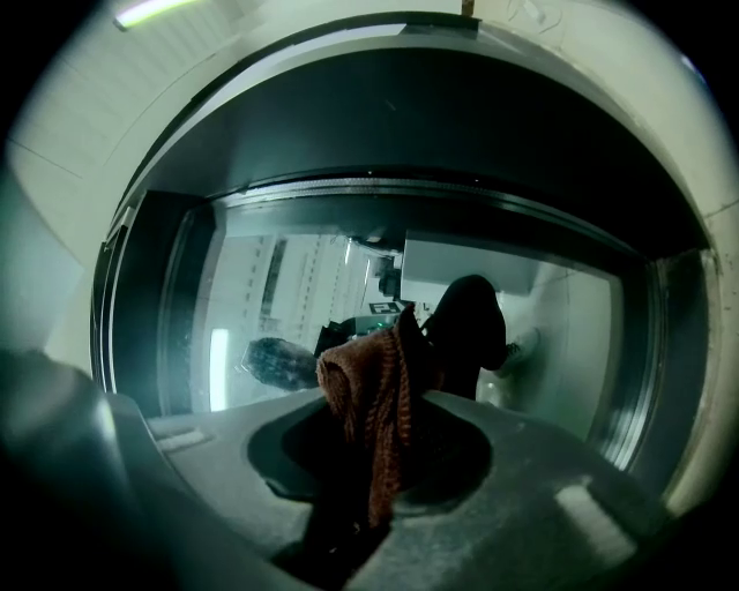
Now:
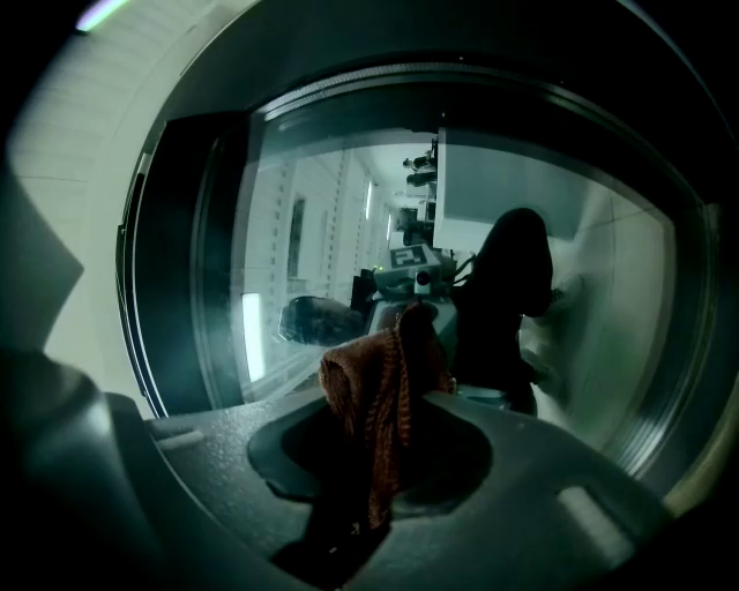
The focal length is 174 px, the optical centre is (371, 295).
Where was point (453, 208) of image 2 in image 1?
[415, 273]
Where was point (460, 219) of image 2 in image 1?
[421, 281]
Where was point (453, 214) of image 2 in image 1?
[415, 277]
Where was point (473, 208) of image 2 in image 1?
[432, 273]
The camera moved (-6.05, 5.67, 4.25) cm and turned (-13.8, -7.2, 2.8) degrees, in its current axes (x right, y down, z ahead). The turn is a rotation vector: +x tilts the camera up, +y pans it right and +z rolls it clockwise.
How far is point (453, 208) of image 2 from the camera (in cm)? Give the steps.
Same point in image 1: (415, 273)
Lens distortion: too large to triangulate
Estimated depth: about 57.5 cm
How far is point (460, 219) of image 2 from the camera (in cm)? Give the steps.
Same point in image 1: (421, 281)
Lens distortion: too large to triangulate
Estimated depth: about 57.8 cm
